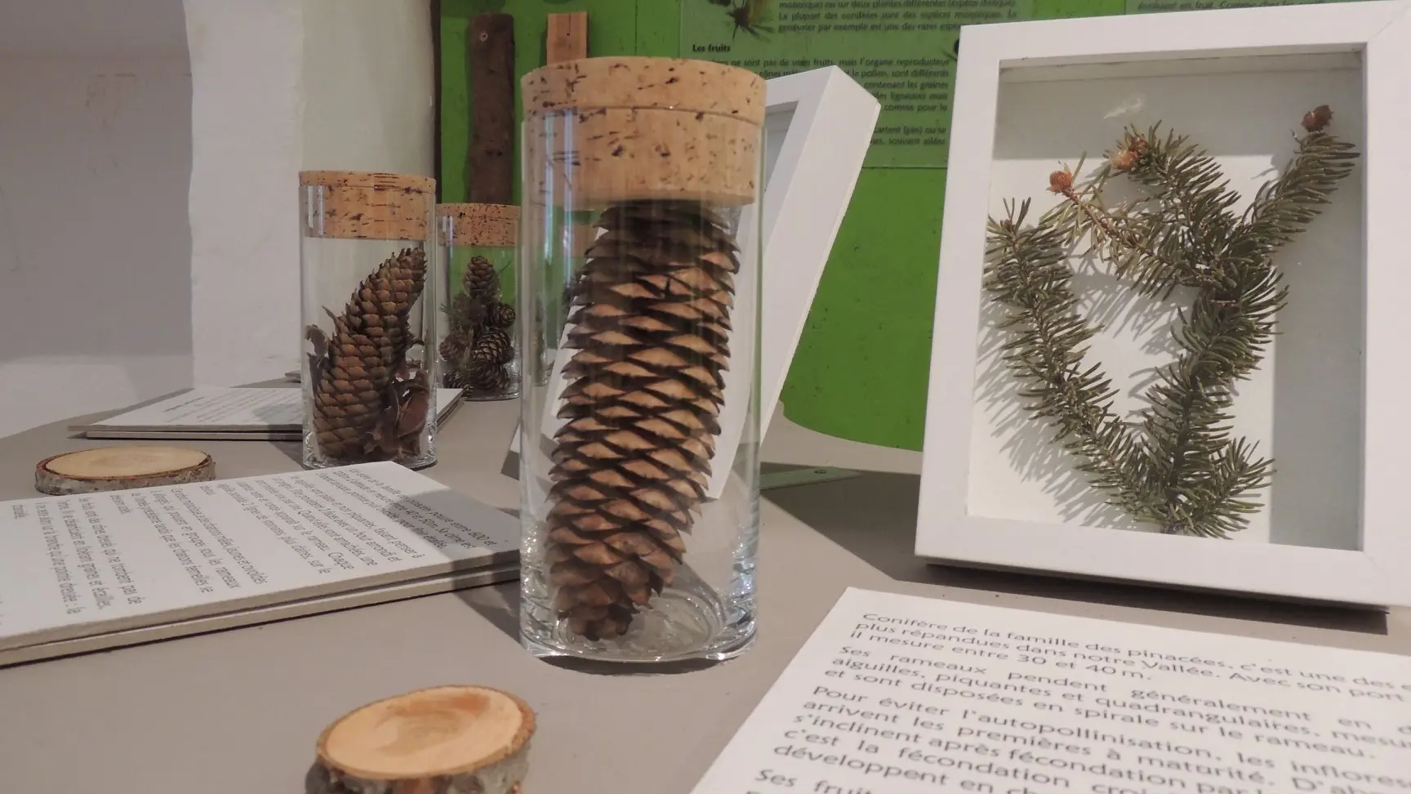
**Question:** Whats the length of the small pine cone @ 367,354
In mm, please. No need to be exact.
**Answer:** Roughly 110 millimetres

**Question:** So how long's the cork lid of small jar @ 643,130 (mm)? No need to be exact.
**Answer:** Roughly 71 millimetres

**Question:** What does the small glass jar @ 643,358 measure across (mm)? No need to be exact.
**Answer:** Roughly 71 millimetres

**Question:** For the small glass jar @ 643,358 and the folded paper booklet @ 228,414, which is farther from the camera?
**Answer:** The folded paper booklet

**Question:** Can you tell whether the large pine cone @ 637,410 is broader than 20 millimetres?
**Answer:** Yes

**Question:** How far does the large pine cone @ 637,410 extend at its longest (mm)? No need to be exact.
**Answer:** Roughly 136 millimetres

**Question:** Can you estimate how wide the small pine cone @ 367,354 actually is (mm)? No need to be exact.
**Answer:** Roughly 37 millimetres

